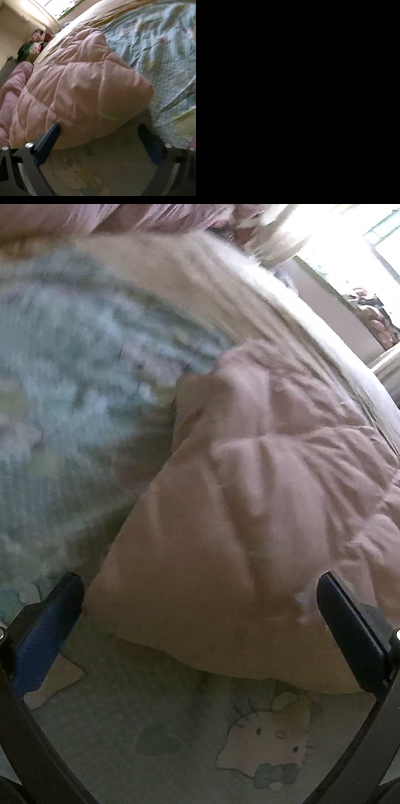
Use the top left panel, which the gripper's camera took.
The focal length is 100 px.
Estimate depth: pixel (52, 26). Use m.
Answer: 1.660 m
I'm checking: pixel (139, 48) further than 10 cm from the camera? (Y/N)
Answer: Y
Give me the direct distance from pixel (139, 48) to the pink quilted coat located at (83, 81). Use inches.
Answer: 5.7 in
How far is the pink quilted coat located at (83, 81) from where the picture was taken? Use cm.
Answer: 9.6 cm
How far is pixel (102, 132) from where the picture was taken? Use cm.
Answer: 10.6 cm
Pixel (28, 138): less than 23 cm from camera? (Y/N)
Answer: Y
